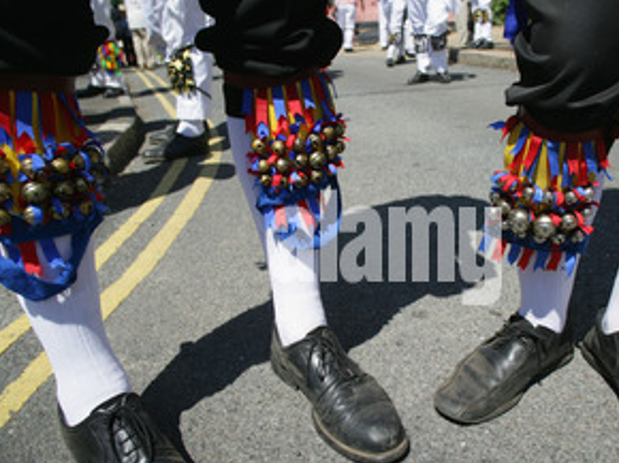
Where along the depth axis is the white knee sock located at column 280, row 257, counting from the camera?
(1) 58 centimetres
(2) 93 centimetres
Answer:
2
Identify whichever of the spot at column 62, row 22 and the spot at column 585, row 440 lies farther from the camera.
(1) the spot at column 585, row 440
(2) the spot at column 62, row 22
Answer:
1
I need to know if the shoelace located at column 131, row 440 is closer than 170 centimetres to the camera.
(1) No
(2) Yes
Answer:
2
